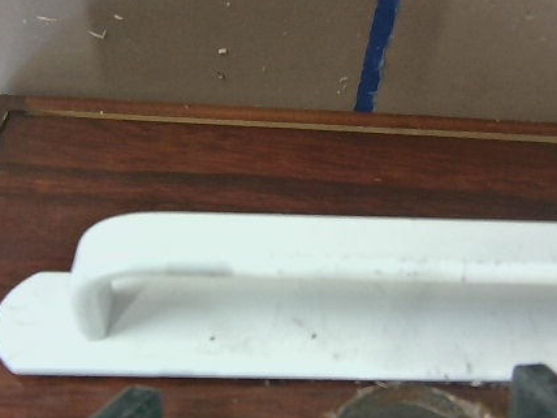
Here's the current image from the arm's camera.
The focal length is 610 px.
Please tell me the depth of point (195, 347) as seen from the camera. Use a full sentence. Point (195, 347) appears at a camera distance of 16.2 cm.
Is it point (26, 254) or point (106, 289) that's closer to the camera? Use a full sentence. Between point (26, 254) and point (106, 289), the one that comes first in depth is point (106, 289).
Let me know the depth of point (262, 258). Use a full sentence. From the viewpoint of this photo, point (262, 258) is 15.0 cm away.
